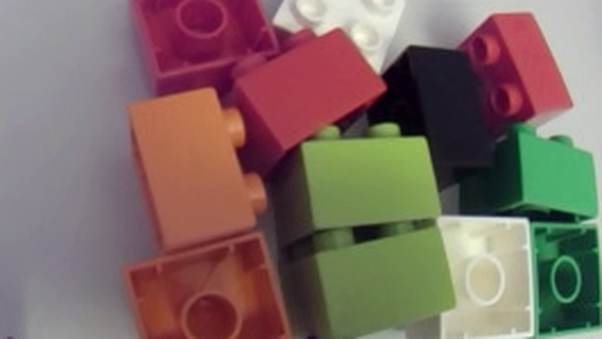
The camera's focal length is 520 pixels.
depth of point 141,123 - 10.2 centimeters
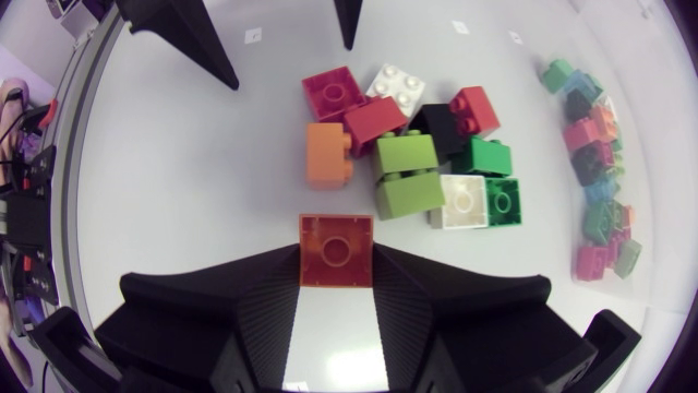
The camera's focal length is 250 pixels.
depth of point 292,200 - 15.3 centimeters
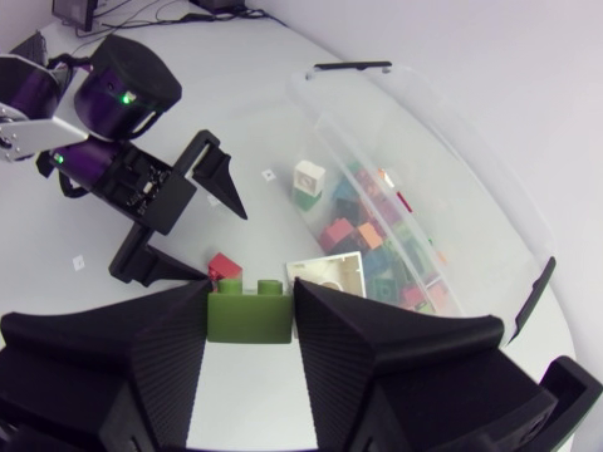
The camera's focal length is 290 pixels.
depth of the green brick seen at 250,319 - 9.5 centimeters
